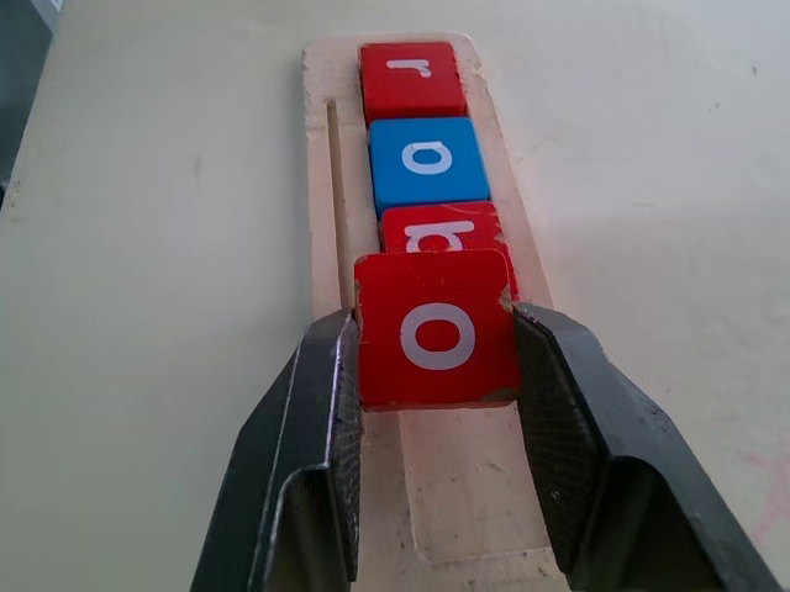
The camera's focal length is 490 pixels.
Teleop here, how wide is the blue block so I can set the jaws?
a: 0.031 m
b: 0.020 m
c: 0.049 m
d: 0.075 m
a
